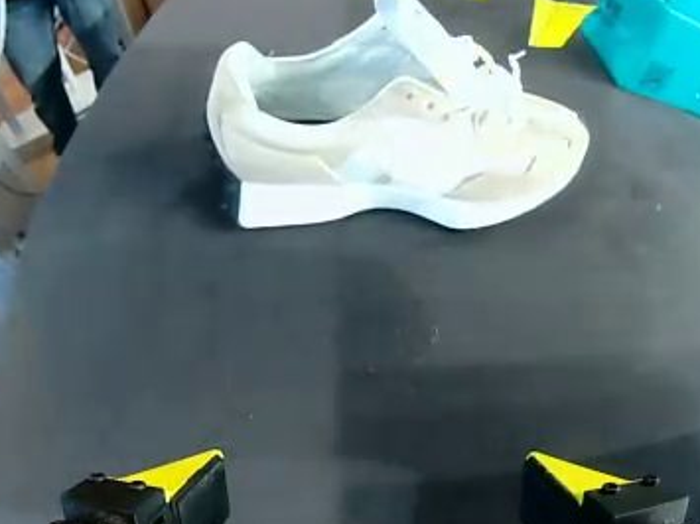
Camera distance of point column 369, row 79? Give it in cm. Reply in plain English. From the viewpoint of this photo, point column 369, row 79 is 27.6 cm away.
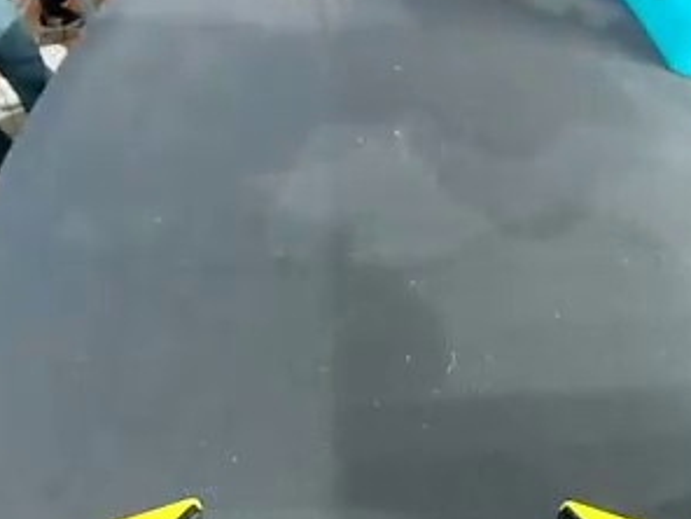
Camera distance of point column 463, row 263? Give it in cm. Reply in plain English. From the viewpoint of this photo, point column 463, row 263 is 29.2 cm away.
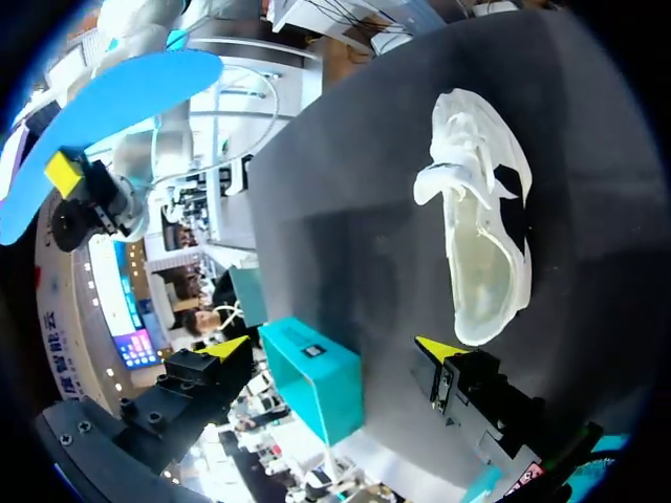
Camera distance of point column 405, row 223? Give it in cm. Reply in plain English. From the viewpoint of this photo, point column 405, row 223 is 34.5 cm away.
